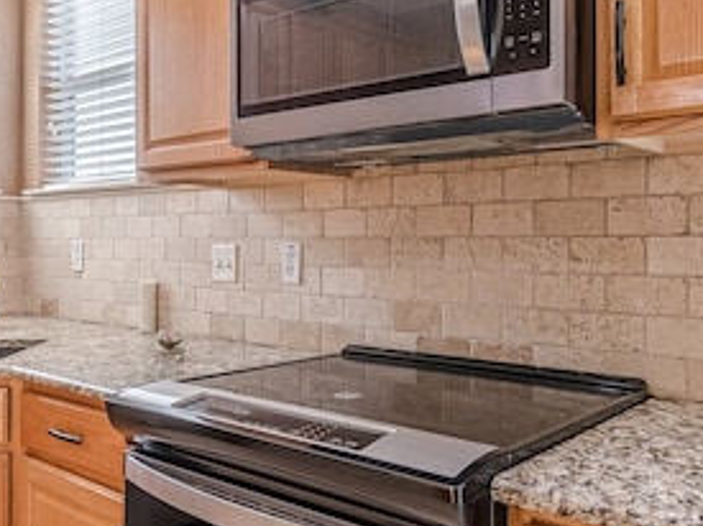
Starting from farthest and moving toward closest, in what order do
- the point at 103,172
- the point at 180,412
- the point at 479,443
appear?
the point at 103,172 → the point at 180,412 → the point at 479,443

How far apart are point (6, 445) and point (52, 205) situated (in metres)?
1.31

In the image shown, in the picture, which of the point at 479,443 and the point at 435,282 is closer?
the point at 479,443

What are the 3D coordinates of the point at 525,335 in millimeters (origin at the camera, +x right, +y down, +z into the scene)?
(383, 160, 1644)

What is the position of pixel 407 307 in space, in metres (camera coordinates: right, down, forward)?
(0.14, 0.11, 1.86)

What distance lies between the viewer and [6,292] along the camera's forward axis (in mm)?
3059

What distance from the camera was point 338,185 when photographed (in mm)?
2009

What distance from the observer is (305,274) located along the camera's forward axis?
82.3 inches

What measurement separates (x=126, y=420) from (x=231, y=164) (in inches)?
26.7

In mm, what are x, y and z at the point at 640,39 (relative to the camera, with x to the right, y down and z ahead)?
(456, -354, 1171)

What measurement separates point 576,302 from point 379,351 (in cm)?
52

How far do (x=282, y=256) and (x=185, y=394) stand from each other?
0.76 m

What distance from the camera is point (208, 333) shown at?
234 centimetres

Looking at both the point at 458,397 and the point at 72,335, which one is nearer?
the point at 458,397

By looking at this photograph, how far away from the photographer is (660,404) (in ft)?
4.64

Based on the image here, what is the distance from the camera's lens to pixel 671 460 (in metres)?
1.06

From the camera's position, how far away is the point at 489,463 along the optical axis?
1.02m

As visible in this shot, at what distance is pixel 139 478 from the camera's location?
1449 mm

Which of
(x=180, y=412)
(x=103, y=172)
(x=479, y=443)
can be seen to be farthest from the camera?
(x=103, y=172)

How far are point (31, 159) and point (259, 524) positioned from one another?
2320 mm

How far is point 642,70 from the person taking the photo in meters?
1.17

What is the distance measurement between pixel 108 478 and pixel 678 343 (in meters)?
1.22

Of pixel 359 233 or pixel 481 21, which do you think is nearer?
pixel 481 21
